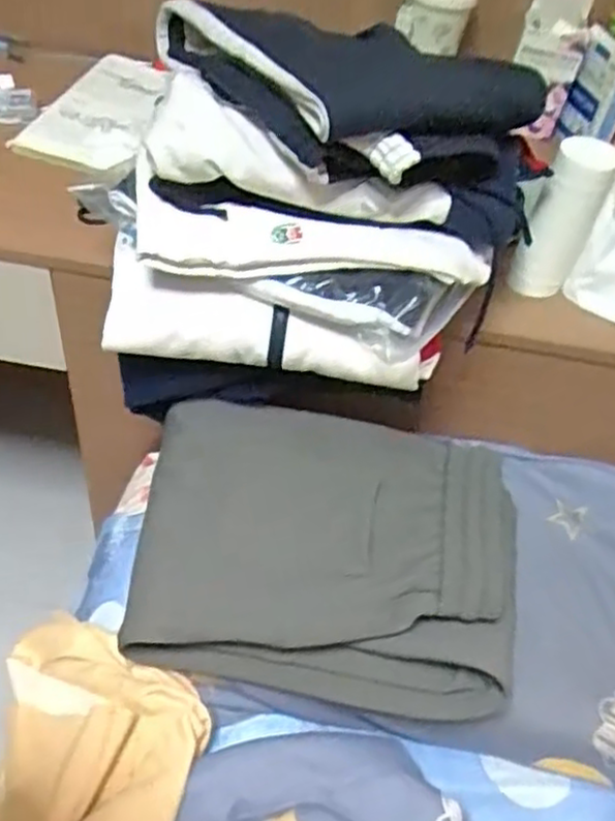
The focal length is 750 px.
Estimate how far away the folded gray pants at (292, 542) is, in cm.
74.2
